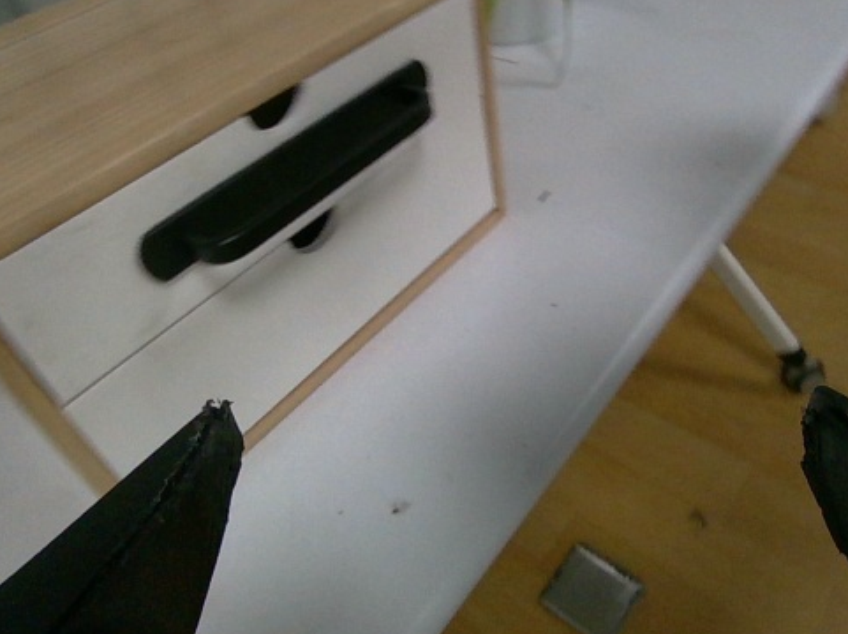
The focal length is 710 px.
To center the gripper on the drawer at column 83, row 289, go left or right?
left
How far ahead of the fingertips, in the direction they point, is the drawer at column 83, row 289 in mm? Leave out the unit.
183
